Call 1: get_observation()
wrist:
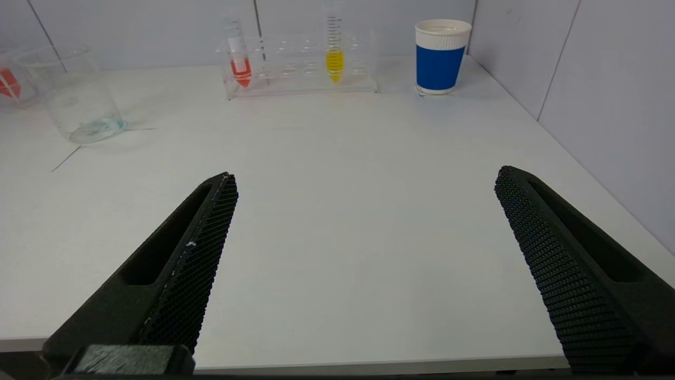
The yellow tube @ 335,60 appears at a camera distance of 20.2 inches.
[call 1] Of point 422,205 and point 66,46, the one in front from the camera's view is point 422,205.
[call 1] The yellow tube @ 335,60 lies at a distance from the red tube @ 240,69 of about 5.7 inches.
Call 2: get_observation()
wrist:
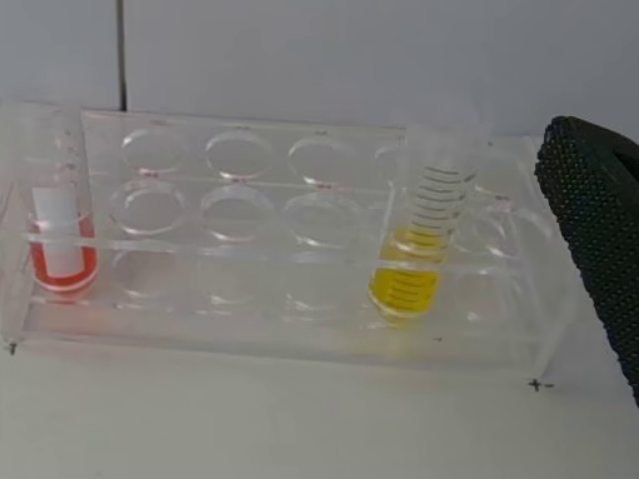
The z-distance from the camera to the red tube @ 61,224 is 12.3 inches.
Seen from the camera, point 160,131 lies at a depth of 17.3 inches.
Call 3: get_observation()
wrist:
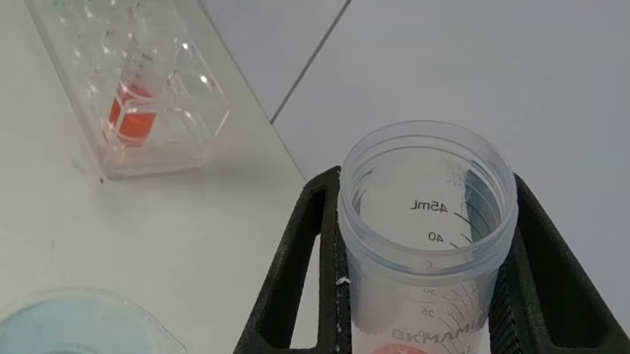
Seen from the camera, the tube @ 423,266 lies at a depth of 3.6 inches.
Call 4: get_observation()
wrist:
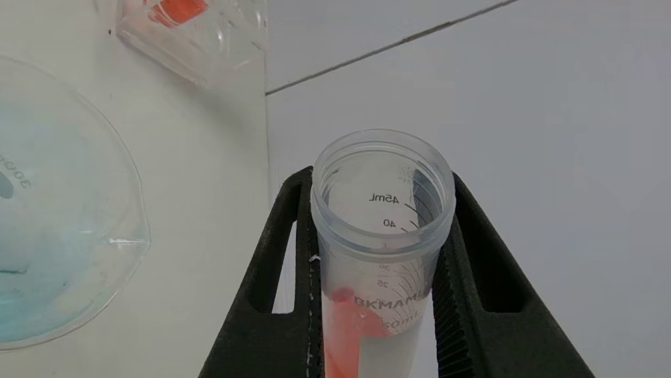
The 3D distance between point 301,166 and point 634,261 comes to 10.6 inches.
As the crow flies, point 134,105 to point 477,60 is 10.3 inches.
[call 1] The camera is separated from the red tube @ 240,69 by 20.4 inches.
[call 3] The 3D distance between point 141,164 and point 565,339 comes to 14.9 inches.
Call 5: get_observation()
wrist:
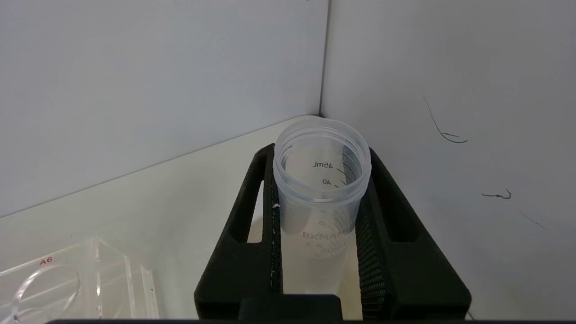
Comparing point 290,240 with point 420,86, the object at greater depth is point 420,86.
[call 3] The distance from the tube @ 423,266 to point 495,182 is 1.0 inches.
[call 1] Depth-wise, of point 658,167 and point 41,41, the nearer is point 658,167.
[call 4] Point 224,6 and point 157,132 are 3.9 inches apart.
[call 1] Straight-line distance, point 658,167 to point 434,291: 8.4 inches.
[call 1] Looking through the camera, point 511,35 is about 19.7 inches away.
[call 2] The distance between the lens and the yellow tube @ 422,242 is 13.3 inches.
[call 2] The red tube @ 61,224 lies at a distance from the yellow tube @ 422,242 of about 5.7 inches.
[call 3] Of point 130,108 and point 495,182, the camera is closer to point 495,182.
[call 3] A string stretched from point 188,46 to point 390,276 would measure 14.6 inches.
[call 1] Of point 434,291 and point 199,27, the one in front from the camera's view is point 434,291.
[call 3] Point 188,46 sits 16.9 inches from the camera.
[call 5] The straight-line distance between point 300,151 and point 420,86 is 3.7 inches.
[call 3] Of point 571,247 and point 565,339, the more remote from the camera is point 571,247.
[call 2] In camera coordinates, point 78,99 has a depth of 18.5 inches.
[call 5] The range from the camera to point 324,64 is 10.6 inches.
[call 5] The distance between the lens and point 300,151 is 4.7 inches.
